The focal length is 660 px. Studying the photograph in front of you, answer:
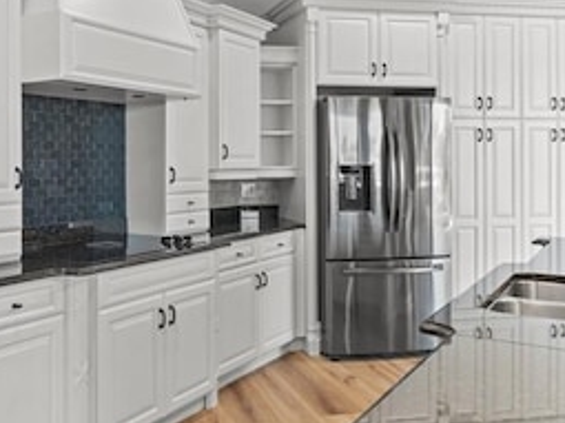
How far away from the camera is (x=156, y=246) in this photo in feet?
10.6

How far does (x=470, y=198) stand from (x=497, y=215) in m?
0.23

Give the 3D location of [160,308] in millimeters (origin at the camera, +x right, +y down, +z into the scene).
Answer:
(-572, 442, 3009)

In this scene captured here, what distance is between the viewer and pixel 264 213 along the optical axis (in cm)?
482

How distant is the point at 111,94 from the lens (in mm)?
3240

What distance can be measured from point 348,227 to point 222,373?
52.9 inches

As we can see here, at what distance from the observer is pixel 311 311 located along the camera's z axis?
4583mm

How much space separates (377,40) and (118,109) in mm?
1937

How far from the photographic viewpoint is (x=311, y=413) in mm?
3577

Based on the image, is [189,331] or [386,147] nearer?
[189,331]

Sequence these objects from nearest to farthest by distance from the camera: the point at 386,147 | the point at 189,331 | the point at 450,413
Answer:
the point at 450,413 → the point at 189,331 → the point at 386,147

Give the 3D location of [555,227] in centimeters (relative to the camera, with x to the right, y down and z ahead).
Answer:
(190, 9, 512)

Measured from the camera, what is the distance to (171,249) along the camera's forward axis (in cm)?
312

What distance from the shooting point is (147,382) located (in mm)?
2946

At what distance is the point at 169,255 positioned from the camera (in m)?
3.03

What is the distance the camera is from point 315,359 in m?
4.52

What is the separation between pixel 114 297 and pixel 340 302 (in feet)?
6.92

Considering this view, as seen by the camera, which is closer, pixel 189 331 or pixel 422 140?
pixel 189 331

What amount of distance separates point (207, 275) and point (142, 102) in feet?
3.42

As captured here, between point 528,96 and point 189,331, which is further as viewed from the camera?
point 528,96

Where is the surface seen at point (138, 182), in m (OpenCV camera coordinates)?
(-0.83, -0.17, 3.69)

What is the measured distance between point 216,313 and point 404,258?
157 cm

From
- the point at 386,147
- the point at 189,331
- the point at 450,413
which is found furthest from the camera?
the point at 386,147
